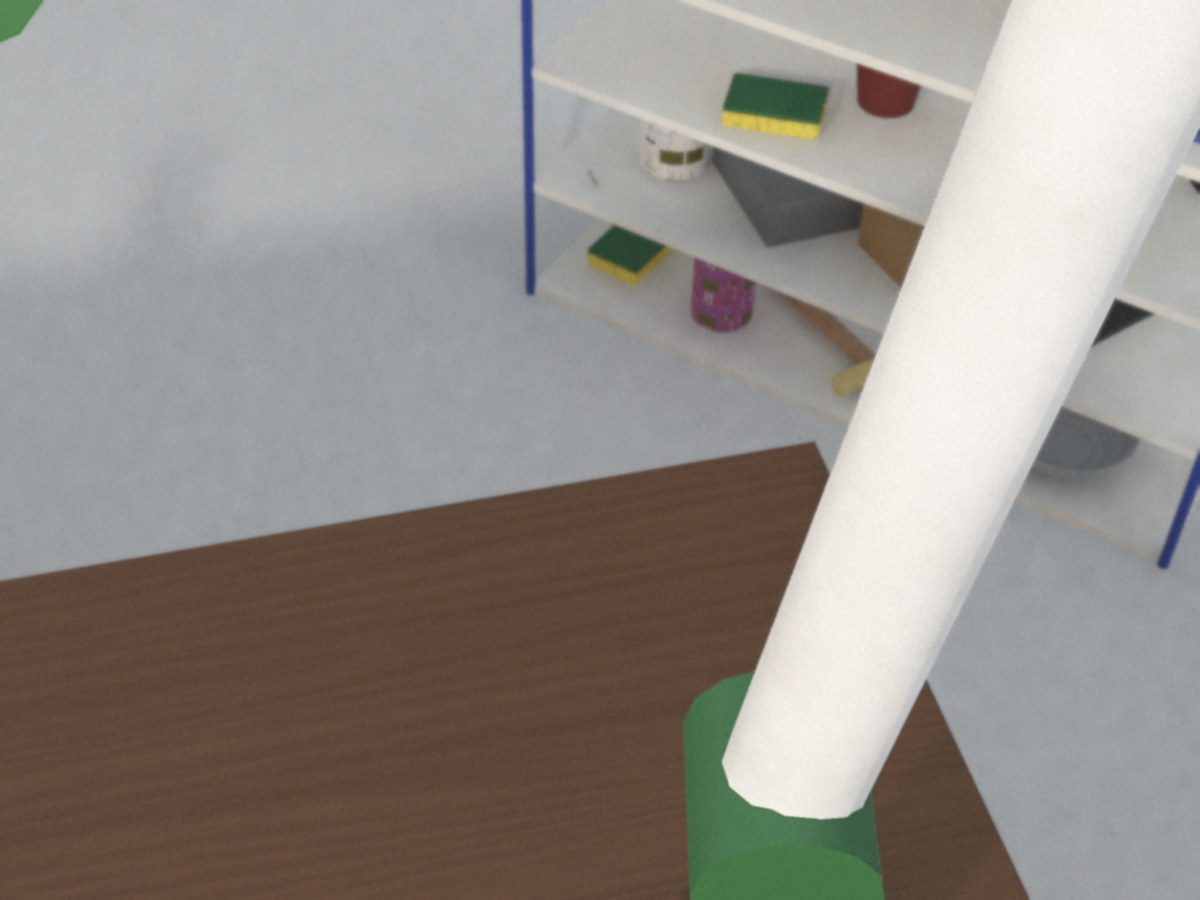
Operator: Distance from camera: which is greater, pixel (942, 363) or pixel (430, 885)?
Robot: pixel (430, 885)
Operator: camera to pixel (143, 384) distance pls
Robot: 80.3 inches
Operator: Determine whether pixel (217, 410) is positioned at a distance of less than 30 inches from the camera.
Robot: no
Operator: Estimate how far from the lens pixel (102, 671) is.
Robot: 31.3 inches
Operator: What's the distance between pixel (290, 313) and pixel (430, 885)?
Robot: 58.2 inches
